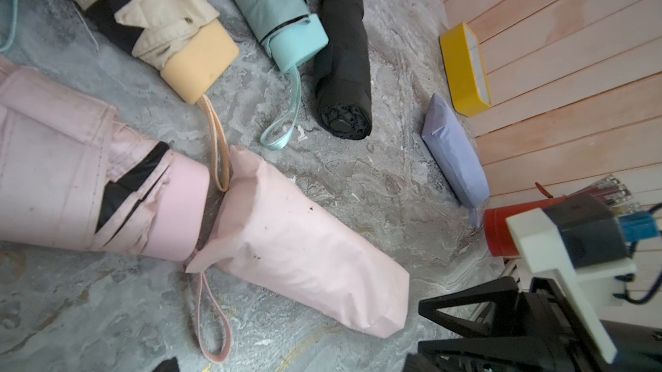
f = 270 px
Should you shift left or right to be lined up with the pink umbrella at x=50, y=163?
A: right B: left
B

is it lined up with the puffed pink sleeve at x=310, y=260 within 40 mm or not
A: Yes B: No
A

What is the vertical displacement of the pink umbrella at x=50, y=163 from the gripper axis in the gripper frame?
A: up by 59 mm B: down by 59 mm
A

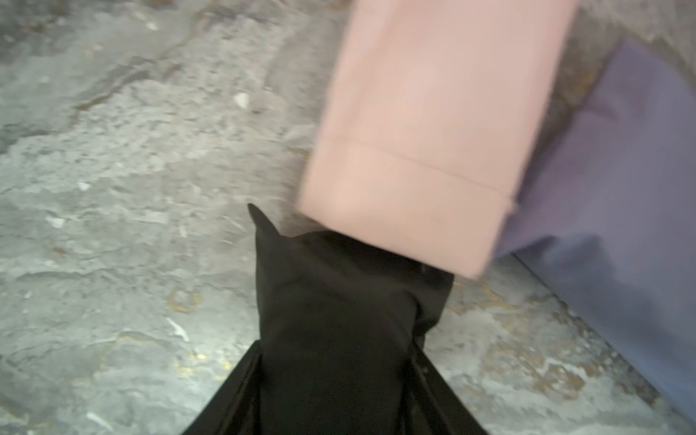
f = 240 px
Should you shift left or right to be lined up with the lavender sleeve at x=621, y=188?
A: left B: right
B

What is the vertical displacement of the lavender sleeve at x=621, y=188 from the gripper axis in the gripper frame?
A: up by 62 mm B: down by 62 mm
A

